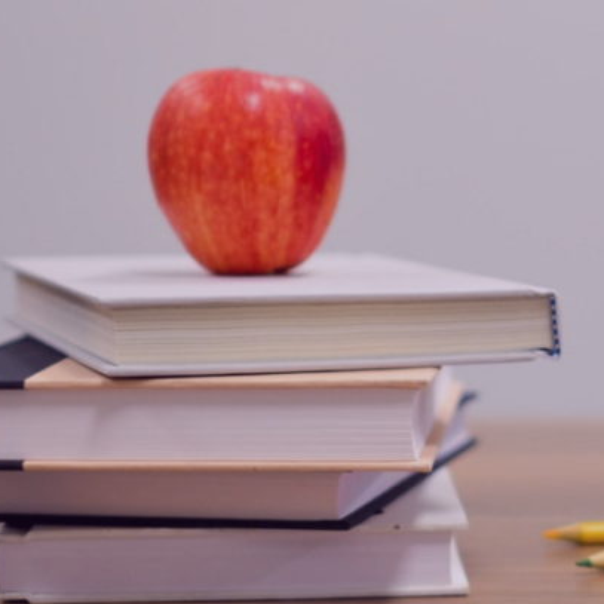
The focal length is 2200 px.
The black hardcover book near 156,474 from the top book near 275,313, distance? approx 73mm
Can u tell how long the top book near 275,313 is Roughly 198mm.
